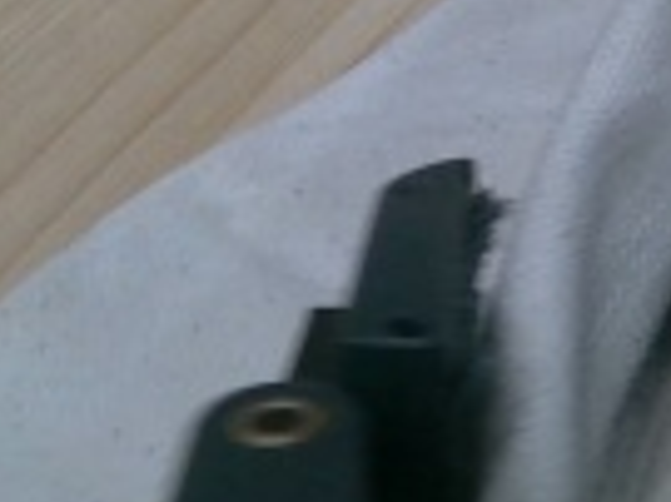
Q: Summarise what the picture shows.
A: The picture shows a dark gripper next to a fold of pale fabric lying on a light wooden surface.
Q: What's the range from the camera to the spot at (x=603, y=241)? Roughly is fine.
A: 10 centimeters.
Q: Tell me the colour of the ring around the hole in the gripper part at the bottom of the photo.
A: The ring is a brassy gold colour.
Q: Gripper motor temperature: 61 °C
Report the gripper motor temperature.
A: The gripper motor temperature is 61 °C.
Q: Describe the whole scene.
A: A dark gripper reaches up from the bottom of the view over a pale cloth. The cloth has a raised fold on the right, and a light wooden surface with visible grain shows in the upper left. The image is rather blurry.
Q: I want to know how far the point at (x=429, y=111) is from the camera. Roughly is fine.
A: Around 17 centimeters.
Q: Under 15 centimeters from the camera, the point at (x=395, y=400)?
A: Yes
